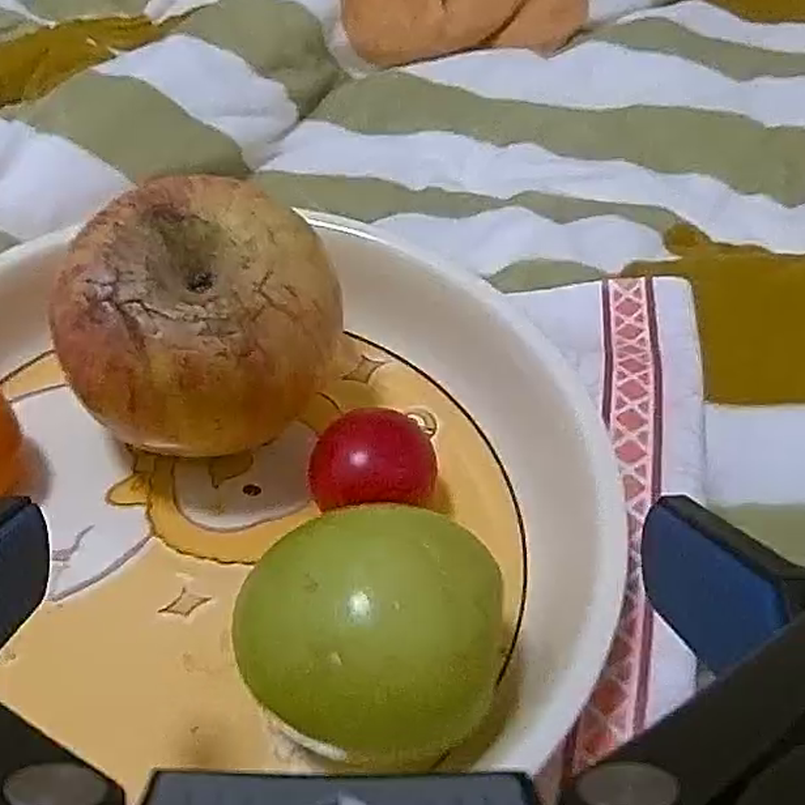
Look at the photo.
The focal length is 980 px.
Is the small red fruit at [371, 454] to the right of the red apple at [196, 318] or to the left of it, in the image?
right
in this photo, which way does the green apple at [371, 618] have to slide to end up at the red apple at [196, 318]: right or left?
left
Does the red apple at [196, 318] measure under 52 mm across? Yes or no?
No
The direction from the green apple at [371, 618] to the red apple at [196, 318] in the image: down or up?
up
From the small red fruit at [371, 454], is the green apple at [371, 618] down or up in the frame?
down
